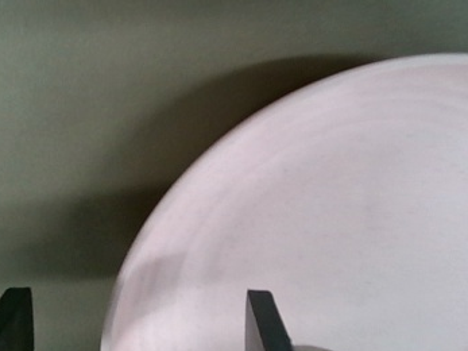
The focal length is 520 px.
Operator: I want to know how far the pink plate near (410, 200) is from the camera. Measure in m.
Robot: about 0.195 m
Operator: The pink plate right of the gripper?
Robot: yes
Operator: From the wrist camera's point of view, how high or low is the pink plate relative to the gripper's aim? Measure in m.
Robot: up: 0.035 m
